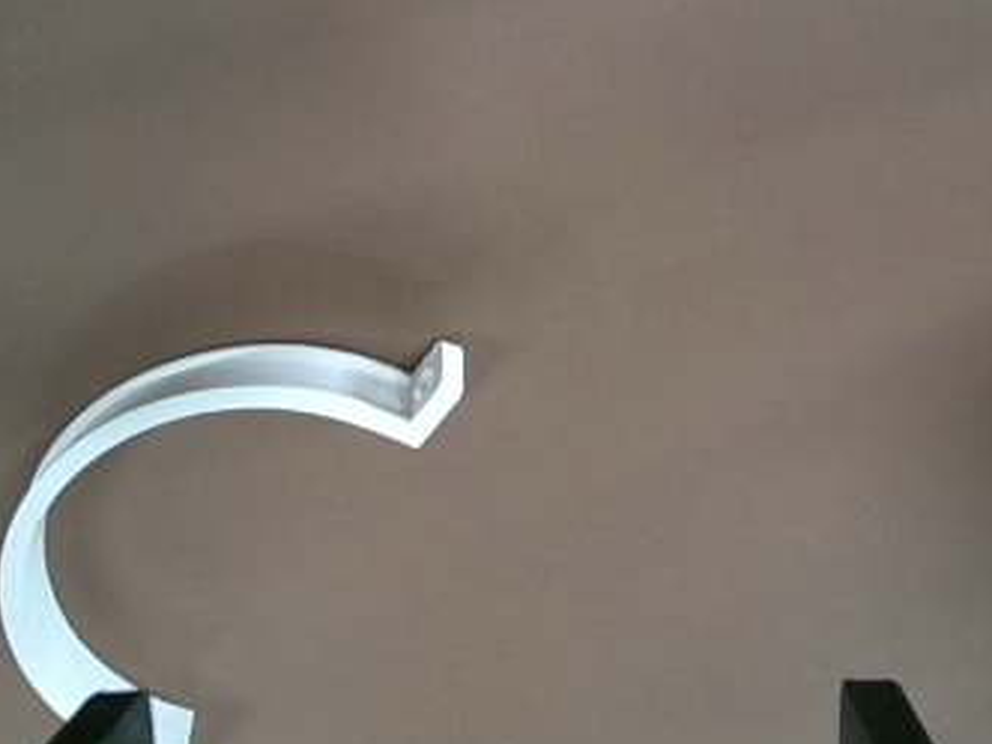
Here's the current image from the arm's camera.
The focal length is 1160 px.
required lateral move for the white curved strip ... left
EE-frame vertical error the white curved strip (cm) ... up 0.9
fingers to the white curved strip forward along the approach axis (cm) ... 19.1
